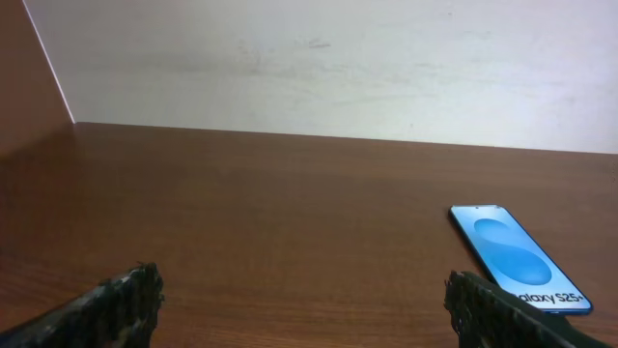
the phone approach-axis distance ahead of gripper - 17 cm
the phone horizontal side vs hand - right
